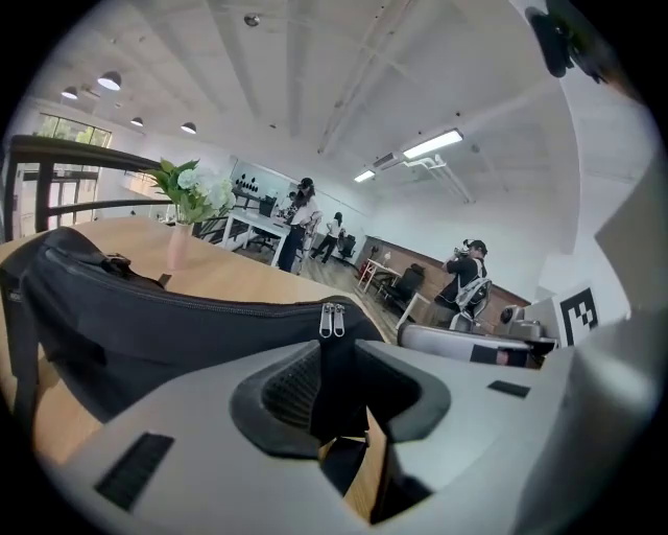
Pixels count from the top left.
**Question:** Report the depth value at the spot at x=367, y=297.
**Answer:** 346.2 centimeters

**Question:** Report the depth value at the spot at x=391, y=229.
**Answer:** 449.0 centimeters

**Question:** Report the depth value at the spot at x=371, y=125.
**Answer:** 269.2 centimeters

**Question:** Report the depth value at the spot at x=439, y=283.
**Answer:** 277.6 centimeters

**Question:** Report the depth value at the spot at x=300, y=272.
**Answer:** 315.0 centimeters

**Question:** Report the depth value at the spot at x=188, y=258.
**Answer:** 39.9 centimeters

